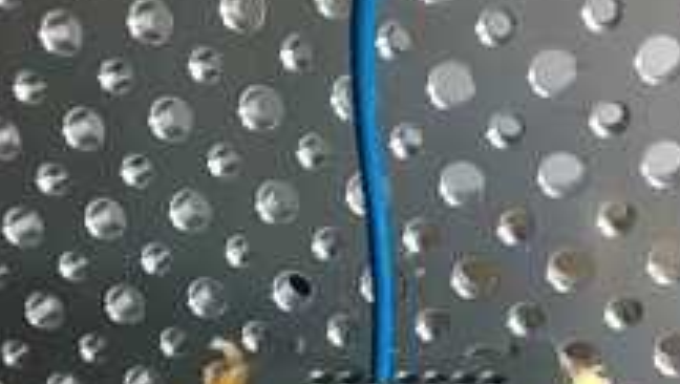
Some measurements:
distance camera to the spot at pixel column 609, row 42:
18.2 centimetres
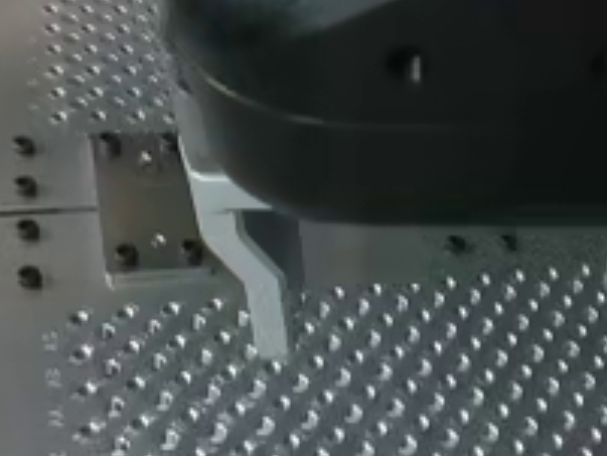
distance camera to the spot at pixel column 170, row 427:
38.9 centimetres
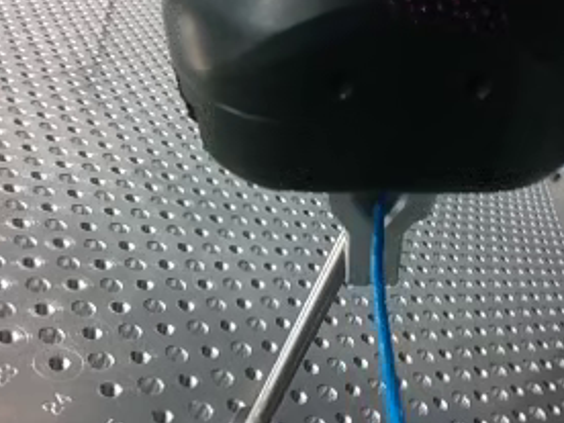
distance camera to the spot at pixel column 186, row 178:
37.7 centimetres
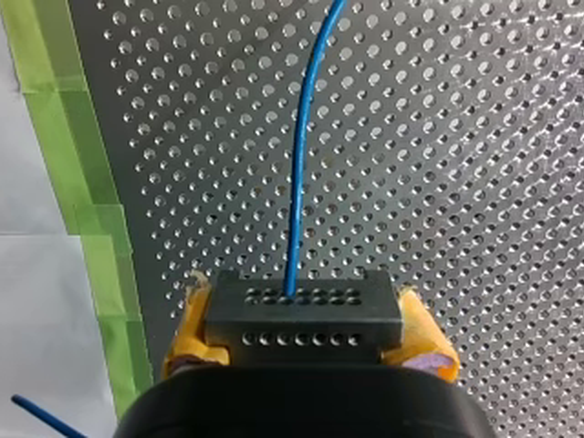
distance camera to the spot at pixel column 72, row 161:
44.3 centimetres
